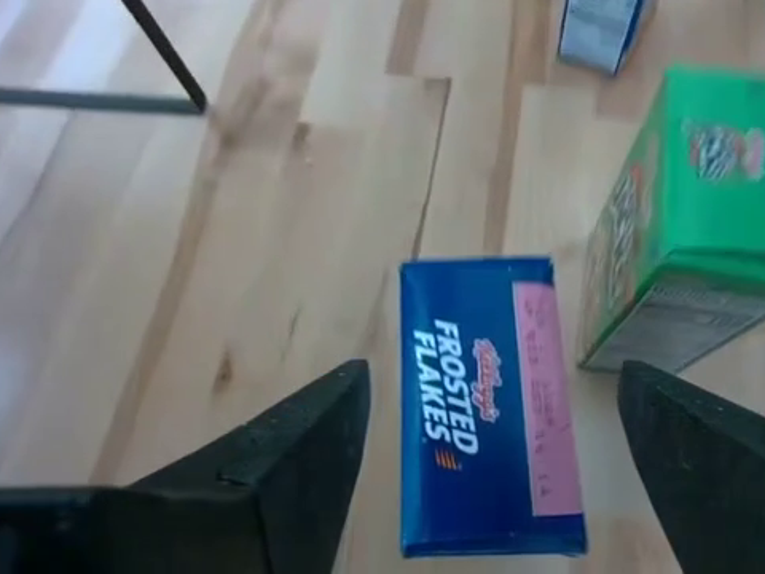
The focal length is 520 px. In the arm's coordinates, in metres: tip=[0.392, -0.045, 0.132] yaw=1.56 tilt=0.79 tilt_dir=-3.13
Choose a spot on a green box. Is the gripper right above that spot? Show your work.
Green box: at (700, 208)
Where the gripper would land: (493, 396)
Offset right in the image ≈ 0.057 m
Offset up in the image ≈ 0.052 m
Image right, in the arm's axes = (cos(yaw), sin(yaw)) = (cos(1.56), sin(1.56)) = (0.011, 1.000)
Image up, in the arm's axes = (-sin(yaw), cos(yaw)) = (-1.000, 0.011)
Move = offset right × image right + offset up × image up = 0.057 × (0.011, 1.000) + 0.052 × (-1.000, 0.011) = (-0.051, 0.058) m
Goal = tip + move = (0.392, -0.045) + (-0.051, 0.058) = (0.341, 0.013) m
Distance to move = √((-0.051)² + 0.058²) = 0.077 m
Lined up (within 0.02 m)? 0.077 ≥ 0.02, so no
